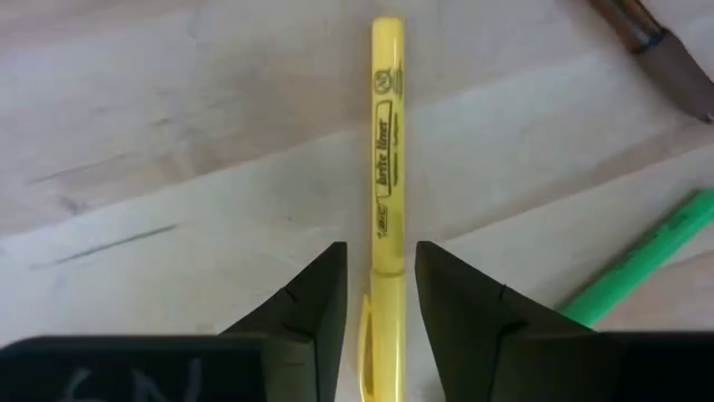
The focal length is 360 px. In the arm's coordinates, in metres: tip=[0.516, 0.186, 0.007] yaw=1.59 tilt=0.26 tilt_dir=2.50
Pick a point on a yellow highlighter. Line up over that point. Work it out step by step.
Yellow highlighter: pixel (384, 168)
Where the gripper would land: (390, 260)
Error right in the picture: about -0.002 m
Error up in the picture: about 0.028 m
Picture right, in the arm's axes = (cos(yaw), sin(yaw)) = (cos(1.59), sin(1.59)) = (-0.019, 1.000)
Picture up, in the arm's axes = (-sin(yaw), cos(yaw)) = (-1.000, -0.019)
Move = error right * picture right + error up * picture up = -0.002 * (-0.019, 1.000) + 0.028 * (-1.000, -0.019) = (-0.028, -0.003) m
Goal = tip + move = (0.516, 0.186) + (-0.028, -0.003) = (0.488, 0.183) m
Length of the move = sqrt((-0.028)^2 + (-0.003)^2) = 0.028 m
Lined up to begin with (within 0.02 m)? 0.028 >= 0.02, so no
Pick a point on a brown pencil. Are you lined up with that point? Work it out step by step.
Brown pencil: pixel (654, 45)
Where the gripper would land: (390, 260)
Error right in the picture: about 0.090 m
Error up in the picture: about 0.067 m
Picture right, in the arm's axes = (cos(yaw), sin(yaw)) = (cos(1.59), sin(1.59)) = (-0.019, 1.000)
Picture up, in the arm's axes = (-sin(yaw), cos(yaw)) = (-1.000, -0.019)
Move = error right * picture right + error up * picture up = 0.090 * (-0.019, 1.000) + 0.067 * (-1.000, -0.019) = (-0.069, 0.089) m
Goal = tip + move = (0.516, 0.186) + (-0.069, 0.089) = (0.447, 0.275) m
Length of the move = sqrt((-0.069)^2 + 0.089^2) = 0.113 m
Lined up (within 0.02 m)? 0.113 >= 0.02, so no
